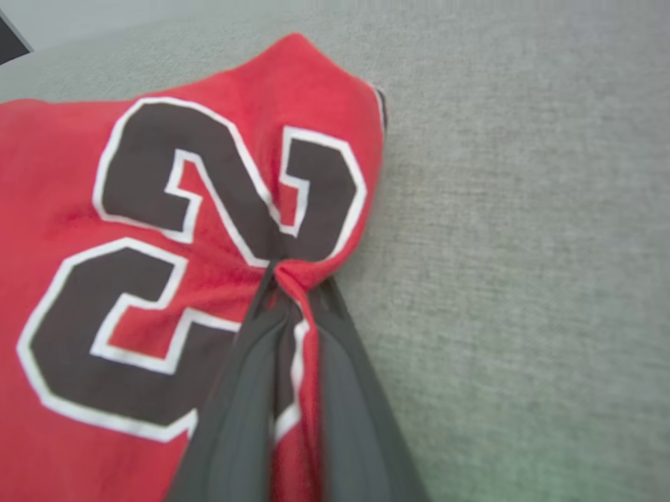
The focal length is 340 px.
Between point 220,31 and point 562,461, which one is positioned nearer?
point 562,461

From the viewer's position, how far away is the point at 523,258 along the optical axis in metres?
0.093

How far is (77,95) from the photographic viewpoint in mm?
219

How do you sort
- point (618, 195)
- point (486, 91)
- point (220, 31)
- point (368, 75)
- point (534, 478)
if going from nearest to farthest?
point (534, 478)
point (618, 195)
point (486, 91)
point (368, 75)
point (220, 31)

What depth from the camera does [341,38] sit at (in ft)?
0.600

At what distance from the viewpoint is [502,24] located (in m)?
0.160

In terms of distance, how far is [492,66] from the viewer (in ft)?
0.460

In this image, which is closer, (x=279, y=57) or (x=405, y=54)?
(x=279, y=57)

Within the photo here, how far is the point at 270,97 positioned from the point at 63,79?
27.4 centimetres

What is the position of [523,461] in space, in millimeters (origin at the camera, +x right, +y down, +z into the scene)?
(38, 42, 71)

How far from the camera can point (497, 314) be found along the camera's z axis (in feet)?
0.285

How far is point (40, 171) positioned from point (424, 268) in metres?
0.132

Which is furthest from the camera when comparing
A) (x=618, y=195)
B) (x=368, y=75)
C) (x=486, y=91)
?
(x=368, y=75)

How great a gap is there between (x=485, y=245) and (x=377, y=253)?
1.14 inches

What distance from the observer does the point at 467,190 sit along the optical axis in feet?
0.354

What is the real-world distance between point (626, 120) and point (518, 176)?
0.136 feet

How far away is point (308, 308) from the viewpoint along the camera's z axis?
8.0 cm

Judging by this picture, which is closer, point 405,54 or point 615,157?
point 615,157

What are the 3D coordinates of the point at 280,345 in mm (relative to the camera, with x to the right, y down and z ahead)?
(-12, 21, 76)

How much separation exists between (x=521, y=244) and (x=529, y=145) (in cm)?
3.9

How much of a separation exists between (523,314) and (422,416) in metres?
0.034

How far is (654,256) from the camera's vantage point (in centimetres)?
8.8

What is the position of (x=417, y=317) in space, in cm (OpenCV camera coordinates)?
(2.1, 1.7, 9.0)
